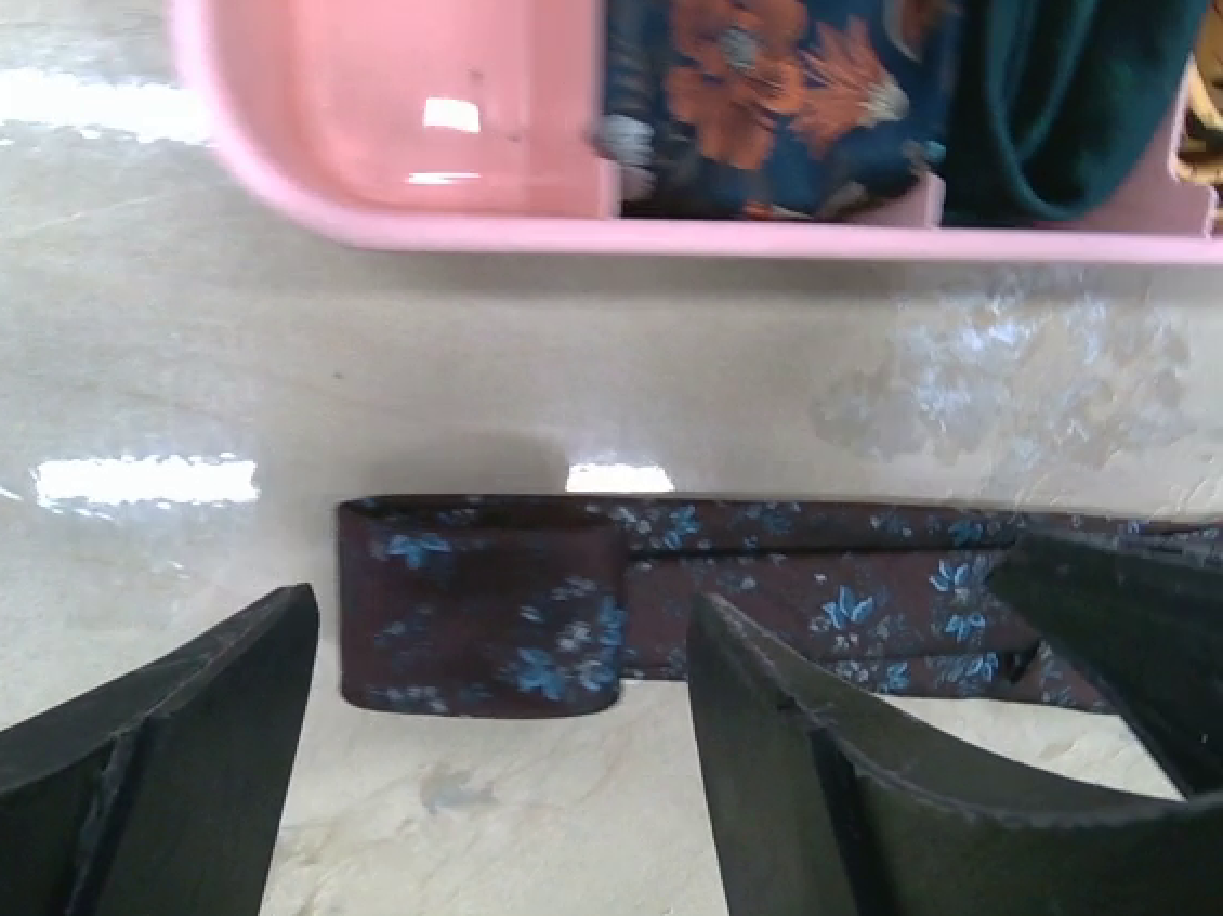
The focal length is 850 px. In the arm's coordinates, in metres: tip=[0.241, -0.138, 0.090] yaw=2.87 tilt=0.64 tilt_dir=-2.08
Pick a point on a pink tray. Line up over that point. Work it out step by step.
Pink tray: pixel (397, 94)
Going straight down, the gripper lands at: (473, 542)
Gap right in the picture ≈ -0.013 m
Gap up in the picture ≈ 0.099 m
Picture right, in the arm's axes = (cos(yaw), sin(yaw)) = (cos(2.87), sin(2.87)) = (-0.963, 0.268)
Picture up, in the arm's axes = (-sin(yaw), cos(yaw)) = (-0.268, -0.963)
Move = gap right · picture right + gap up · picture up = -0.013 · (-0.963, 0.268) + 0.099 · (-0.268, -0.963) = (-0.014, -0.099) m
Goal = tip + move = (0.241, -0.138) + (-0.014, -0.099) = (0.227, -0.237) m
Distance to move = √((-0.014)² + (-0.099)²) = 0.100 m
Lined up before moving (within 0.02 m)? 0.100 ≥ 0.02, so no
